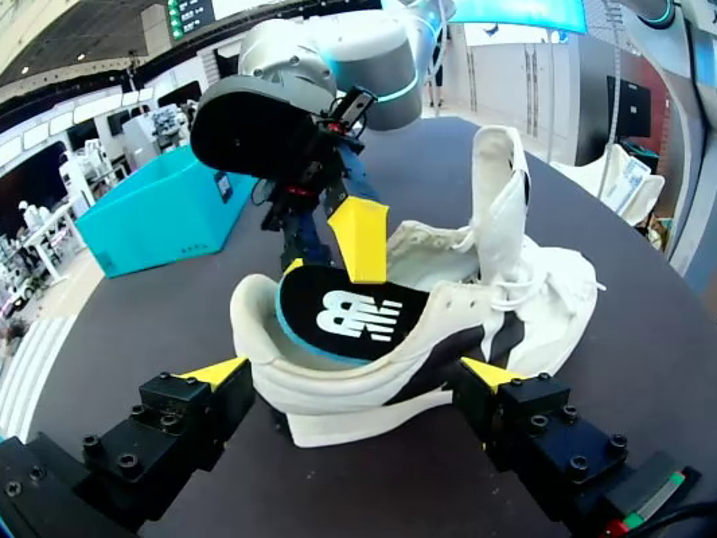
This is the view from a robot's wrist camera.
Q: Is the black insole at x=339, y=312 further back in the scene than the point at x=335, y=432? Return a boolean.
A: false
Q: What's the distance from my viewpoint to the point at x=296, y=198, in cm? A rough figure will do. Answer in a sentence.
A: The point at x=296, y=198 has a depth from the camera of 20 cm.
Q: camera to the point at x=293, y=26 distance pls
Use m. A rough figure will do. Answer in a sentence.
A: The point at x=293, y=26 sits 0.22 m from the camera.
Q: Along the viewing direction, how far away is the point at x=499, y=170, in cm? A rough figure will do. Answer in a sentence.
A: The point at x=499, y=170 is at a depth of 14 cm.
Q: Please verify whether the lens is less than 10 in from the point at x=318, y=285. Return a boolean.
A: true
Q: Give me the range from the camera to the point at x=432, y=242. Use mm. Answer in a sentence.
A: The distance from the camera to the point at x=432, y=242 is 177 mm.
